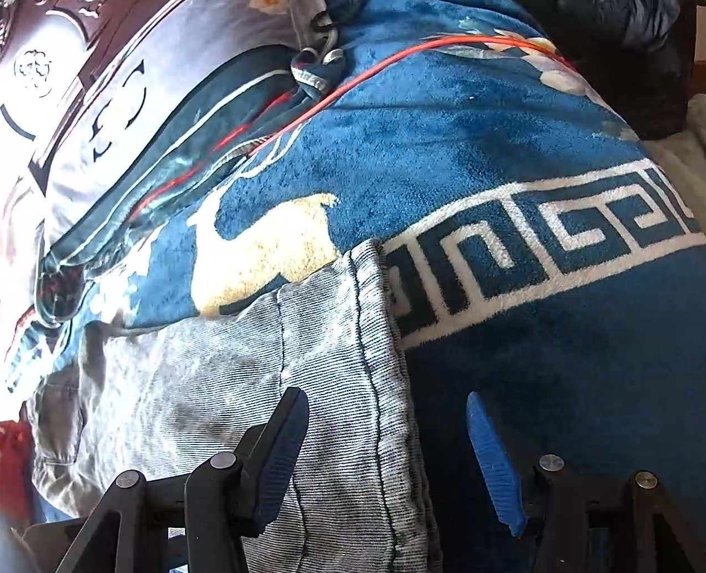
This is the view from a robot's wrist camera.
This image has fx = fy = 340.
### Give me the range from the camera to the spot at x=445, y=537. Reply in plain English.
Looks like 10.2 cm.

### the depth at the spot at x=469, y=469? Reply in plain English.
Estimated at 11.0 cm.

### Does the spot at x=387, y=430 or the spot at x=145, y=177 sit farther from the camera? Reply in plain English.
Probably the spot at x=145, y=177.

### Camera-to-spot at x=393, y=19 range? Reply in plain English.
Around 28.5 cm.

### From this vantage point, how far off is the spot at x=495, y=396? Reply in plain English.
Looks like 11.9 cm.

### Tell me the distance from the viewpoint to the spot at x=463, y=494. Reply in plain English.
Its depth is about 10.7 cm.

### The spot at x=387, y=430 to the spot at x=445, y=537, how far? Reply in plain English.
About 5.1 cm, straight-line.

